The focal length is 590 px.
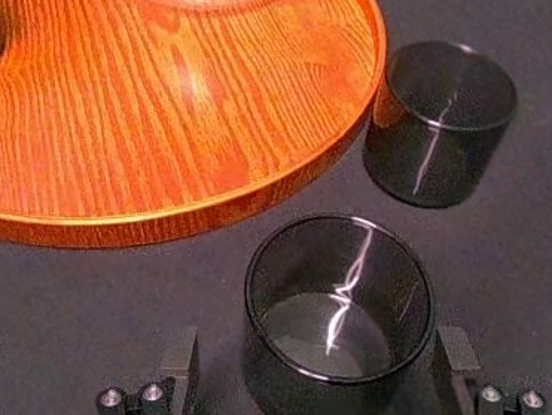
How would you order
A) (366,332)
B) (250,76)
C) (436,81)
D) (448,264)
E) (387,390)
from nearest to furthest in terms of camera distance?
1. (387,390)
2. (366,332)
3. (448,264)
4. (436,81)
5. (250,76)

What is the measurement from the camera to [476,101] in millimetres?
305

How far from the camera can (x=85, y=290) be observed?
0.849ft

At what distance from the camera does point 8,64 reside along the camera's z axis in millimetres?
342

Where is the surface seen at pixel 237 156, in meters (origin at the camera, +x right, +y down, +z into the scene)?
(-0.020, -0.027, 0.309)

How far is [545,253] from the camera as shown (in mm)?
286

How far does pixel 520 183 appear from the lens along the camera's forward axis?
314 millimetres

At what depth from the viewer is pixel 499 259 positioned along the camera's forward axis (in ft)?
0.927

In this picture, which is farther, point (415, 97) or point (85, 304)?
point (415, 97)

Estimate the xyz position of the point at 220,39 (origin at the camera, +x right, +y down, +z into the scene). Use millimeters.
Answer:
(-35, -108, 371)

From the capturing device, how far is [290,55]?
0.364 metres

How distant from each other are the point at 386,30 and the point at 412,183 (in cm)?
15.2

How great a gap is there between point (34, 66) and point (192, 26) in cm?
10.1

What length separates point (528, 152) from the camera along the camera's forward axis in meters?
0.330

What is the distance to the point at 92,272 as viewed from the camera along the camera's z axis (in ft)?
0.869

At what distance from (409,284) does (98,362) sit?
0.127 meters

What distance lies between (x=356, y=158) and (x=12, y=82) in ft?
0.651

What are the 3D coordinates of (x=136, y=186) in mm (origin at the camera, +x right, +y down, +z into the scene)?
(-69, -11, 292)

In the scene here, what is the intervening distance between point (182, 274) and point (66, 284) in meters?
0.050

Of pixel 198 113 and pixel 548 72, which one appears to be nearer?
pixel 198 113

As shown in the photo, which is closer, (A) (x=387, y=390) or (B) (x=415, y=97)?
(A) (x=387, y=390)

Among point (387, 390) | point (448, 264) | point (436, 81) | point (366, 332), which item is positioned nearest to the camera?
point (387, 390)

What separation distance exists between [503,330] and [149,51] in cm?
25.5
